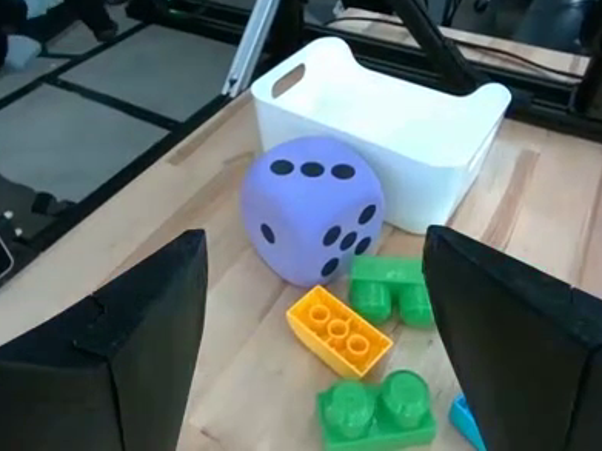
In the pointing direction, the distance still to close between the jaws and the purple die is 0.211 m.
